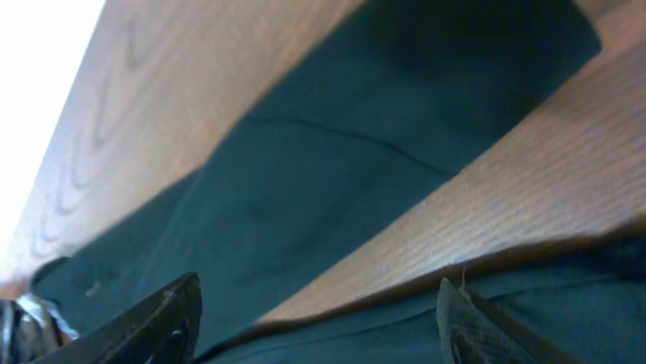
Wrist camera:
What planar nudge makes the fingers point straight at the dark fabric at pixel 431,71, in centimetres?
Right 6 cm, up 5 cm.

I need the approach-axis distance from the fingertips to the dark fabric at pixel 431,71. [centimetres]
11 cm.

